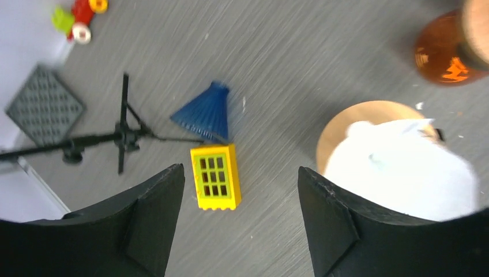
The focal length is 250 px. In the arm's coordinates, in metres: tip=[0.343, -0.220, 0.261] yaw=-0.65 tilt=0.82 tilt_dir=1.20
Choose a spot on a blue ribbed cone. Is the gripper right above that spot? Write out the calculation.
Blue ribbed cone: at (200, 116)
Where the gripper would land: (288, 138)
Error right in the image ≈ -0.108 m
Error up in the image ≈ 0.032 m
Image right, in the arm's axes = (cos(yaw), sin(yaw)) = (cos(-0.65), sin(-0.65)) = (0.796, -0.605)
Image up, in the arm's axes = (-sin(yaw), cos(yaw)) = (0.605, 0.796)
Move = error right × image right + error up × image up = -0.108 × (0.796, -0.605) + 0.032 × (0.605, 0.796) = (-0.067, 0.091) m
Goal = tip + move = (0.343, -0.220) + (-0.067, 0.091) = (0.276, -0.129) m
Length of the move = √((-0.067)² + 0.091²) = 0.113 m
Lined up (within 0.02 m)? 0.113 ≥ 0.02, so no
